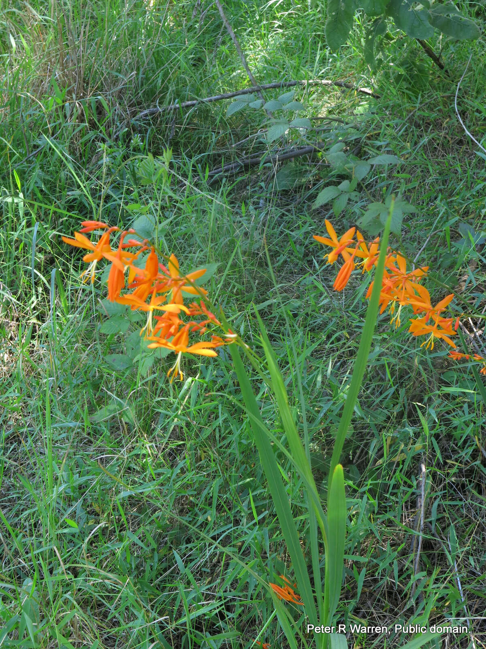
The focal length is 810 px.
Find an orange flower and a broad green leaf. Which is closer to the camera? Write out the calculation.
Orange flower: pixel (183, 349), depth ≈ 57.1 cm
Broad green leaf: pixel (276, 488), depth ≈ 65.3 cm
Depths: 57.1 < 65.3
Closer to the camera: orange flower
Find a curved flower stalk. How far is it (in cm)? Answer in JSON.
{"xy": [154, 293], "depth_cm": 59.5}
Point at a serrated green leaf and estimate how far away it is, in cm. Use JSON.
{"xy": [453, 22], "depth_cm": 105.8}
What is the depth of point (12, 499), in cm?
91.9
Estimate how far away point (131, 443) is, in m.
0.924
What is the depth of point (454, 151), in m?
1.239
